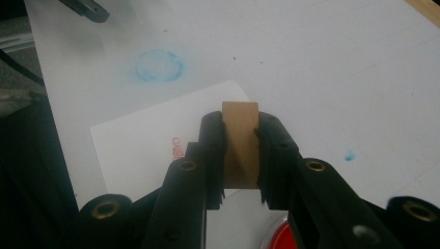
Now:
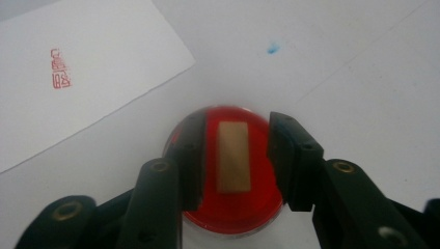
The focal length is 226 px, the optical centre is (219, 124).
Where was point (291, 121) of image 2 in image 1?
on the gripper
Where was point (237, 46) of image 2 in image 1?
[319, 150]
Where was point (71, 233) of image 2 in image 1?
on the gripper
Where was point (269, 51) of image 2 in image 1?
[346, 158]
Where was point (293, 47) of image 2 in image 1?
[366, 156]
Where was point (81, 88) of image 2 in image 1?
hidden
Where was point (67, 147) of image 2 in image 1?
hidden
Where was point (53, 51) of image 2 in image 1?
[174, 139]
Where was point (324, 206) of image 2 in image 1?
on the gripper
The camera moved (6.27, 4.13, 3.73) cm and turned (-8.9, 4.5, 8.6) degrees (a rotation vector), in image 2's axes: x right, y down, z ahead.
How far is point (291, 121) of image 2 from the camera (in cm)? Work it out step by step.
Match in image 1: it moves with the camera, so can't triangulate
Depth ≈ 9.2 cm
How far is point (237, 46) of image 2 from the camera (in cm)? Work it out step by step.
Match in image 1: (319, 150)
Lens distortion: small
With the camera's turn undone = (319, 150) rotated by (8.9, -4.5, -8.6) degrees = (298, 101)
Disparity in x = 298 − 237 = 61 px
Pixels from centre = 298 − 219 = 79 px
Depth = (focal length × move right − pixels from centre × move ahead) ÷ disparity = (226 × 6.27 − 79 × 3.73) ÷ 61 = (1417.02 − 294.67) ÷ 61 = 1122.35 ÷ 61 = 18.4 cm
